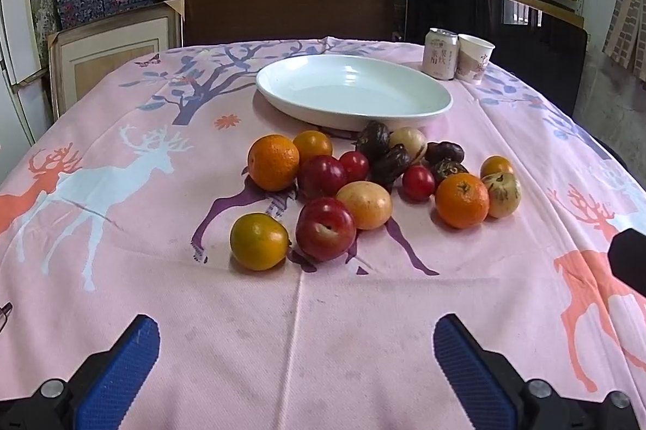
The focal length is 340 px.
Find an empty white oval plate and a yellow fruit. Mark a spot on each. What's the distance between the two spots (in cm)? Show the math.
Empty white oval plate: at (354, 93), depth: about 43.9 cm
Yellow fruit: at (365, 204), depth: about 23.7 cm
Difference in the image plane: about 17.3 cm
Depth difference = 43.9 - 23.7 = 20.2 cm
Total distance = sqrt(difference in the image plane^2 + depth difference^2) = sqrt(17.3^2 + 20.2^2) = 26.6 cm
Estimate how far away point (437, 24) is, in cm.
103.3
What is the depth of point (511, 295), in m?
0.197
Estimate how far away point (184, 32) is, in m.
1.119
